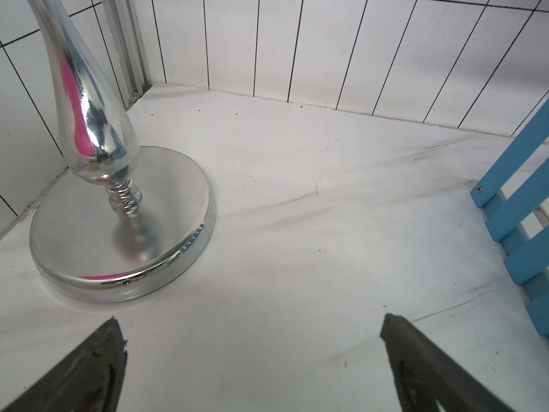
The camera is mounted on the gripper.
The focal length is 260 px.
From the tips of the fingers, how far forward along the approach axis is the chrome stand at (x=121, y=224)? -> 109 millimeters
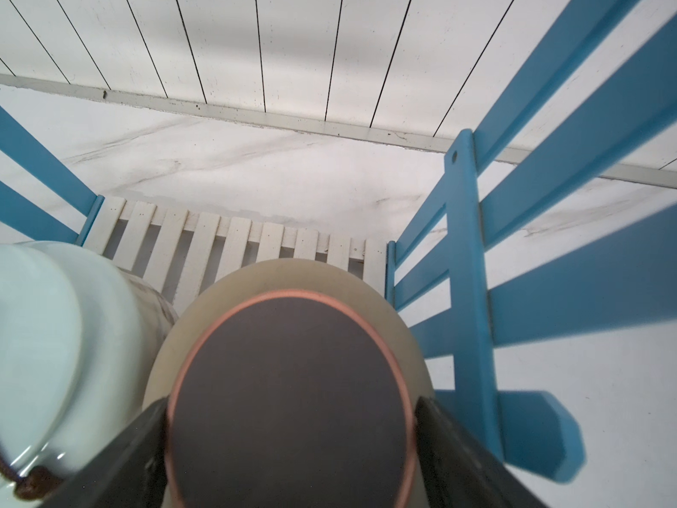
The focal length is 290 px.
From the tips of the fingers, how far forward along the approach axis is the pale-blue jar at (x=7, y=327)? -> 28 millimeters
